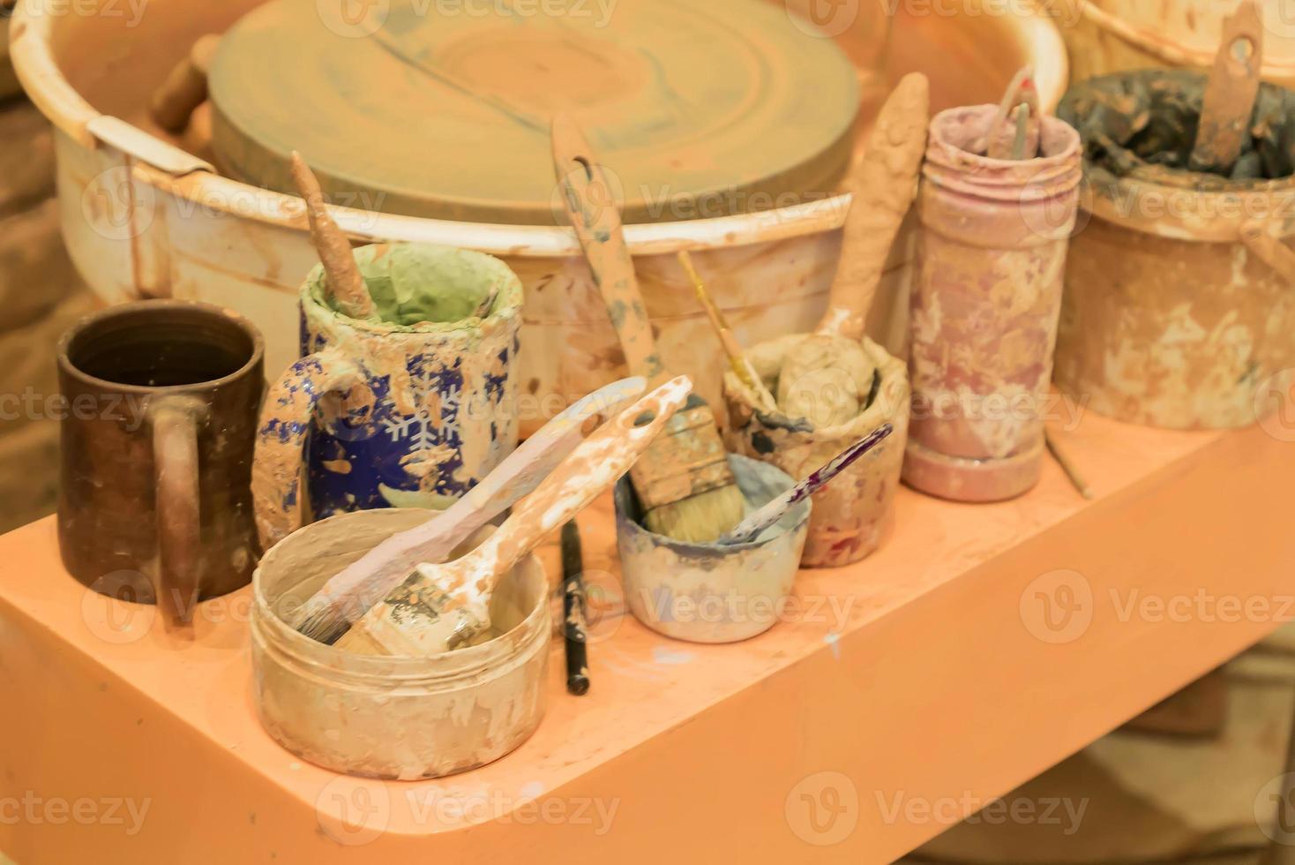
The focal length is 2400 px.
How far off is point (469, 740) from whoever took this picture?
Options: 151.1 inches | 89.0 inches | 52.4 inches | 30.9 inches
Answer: 30.9 inches
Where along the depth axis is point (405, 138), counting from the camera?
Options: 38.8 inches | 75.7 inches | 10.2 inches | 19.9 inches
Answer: 38.8 inches
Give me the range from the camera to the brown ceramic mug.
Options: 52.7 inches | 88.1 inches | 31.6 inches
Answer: 31.6 inches
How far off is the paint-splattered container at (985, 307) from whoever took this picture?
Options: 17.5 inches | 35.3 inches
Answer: 35.3 inches
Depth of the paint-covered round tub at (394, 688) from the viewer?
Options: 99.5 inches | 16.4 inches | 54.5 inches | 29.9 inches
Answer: 29.9 inches
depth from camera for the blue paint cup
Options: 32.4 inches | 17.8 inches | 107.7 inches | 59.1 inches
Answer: 32.4 inches
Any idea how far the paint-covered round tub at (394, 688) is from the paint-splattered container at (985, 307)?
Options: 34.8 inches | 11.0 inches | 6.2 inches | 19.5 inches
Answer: 11.0 inches
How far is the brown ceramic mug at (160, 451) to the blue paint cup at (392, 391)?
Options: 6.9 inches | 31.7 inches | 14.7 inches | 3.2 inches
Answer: 3.2 inches
